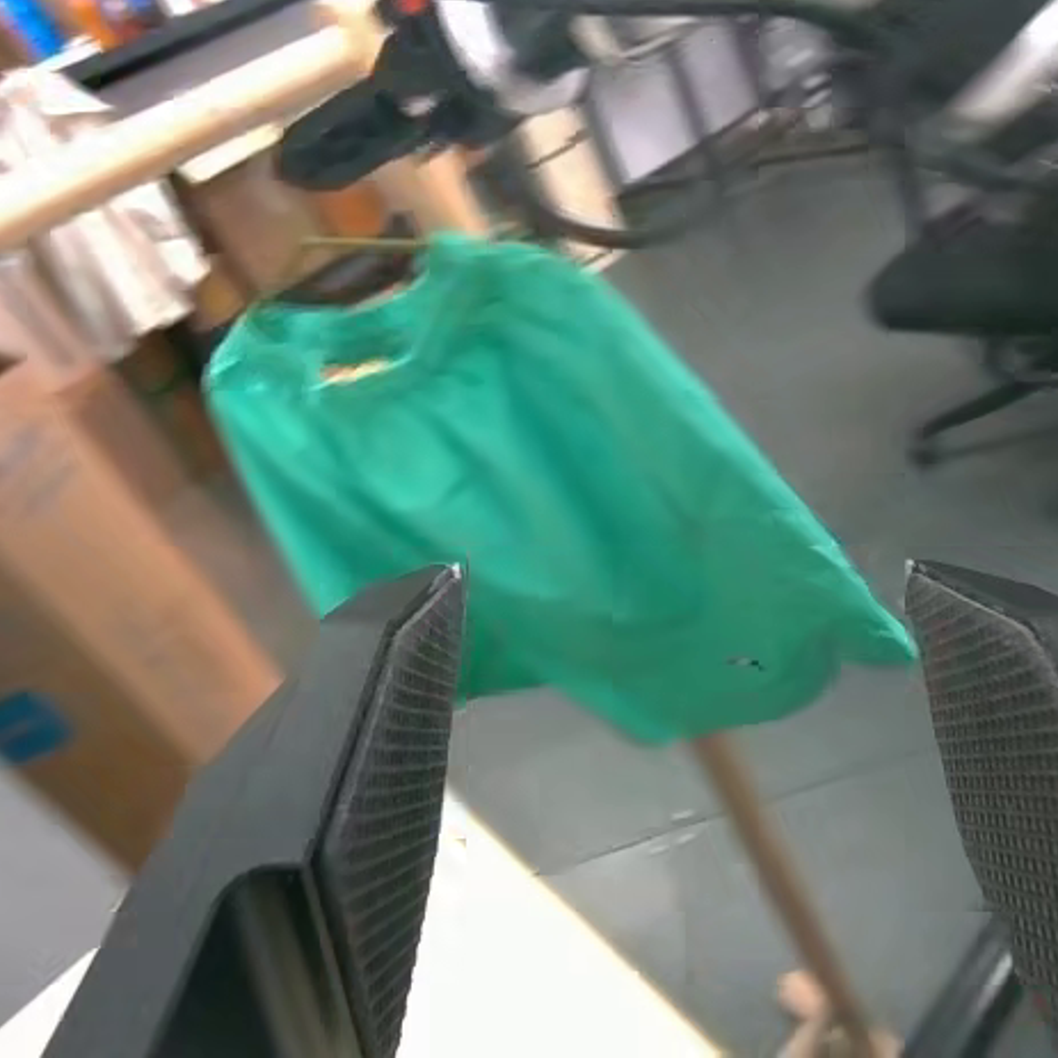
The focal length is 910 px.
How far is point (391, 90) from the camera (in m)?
0.32
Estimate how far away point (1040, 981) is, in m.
0.08
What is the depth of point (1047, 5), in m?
0.25
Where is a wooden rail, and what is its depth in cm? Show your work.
Location: (90, 156)
Endpoints: (112, 122), (142, 184)
Size in pixels = sqrt((142 - 112)^2 + (184 - 122)^2) = 69 px
Physical size: about 3.6 cm
Distance from the camera = focal length * physical size / size in pixels = 910 * 3.6 / 69 = 47.5 cm
